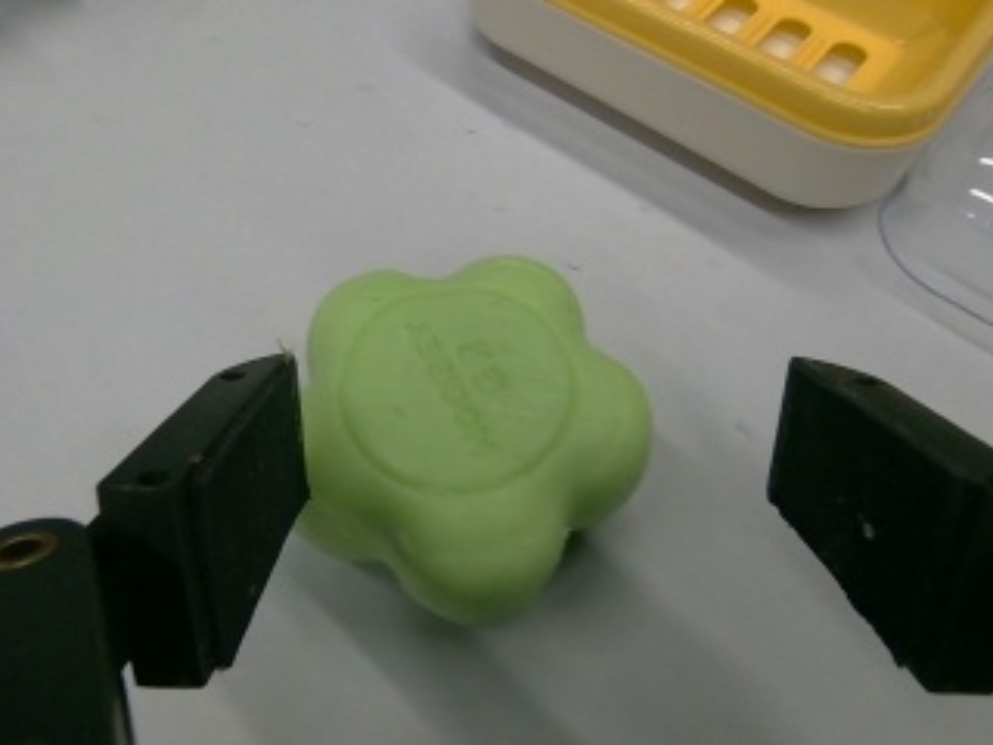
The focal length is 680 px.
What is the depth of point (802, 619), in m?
0.125
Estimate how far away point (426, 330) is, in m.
0.114
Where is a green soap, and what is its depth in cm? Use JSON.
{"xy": [479, 417], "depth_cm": 10.6}
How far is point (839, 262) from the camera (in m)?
0.166
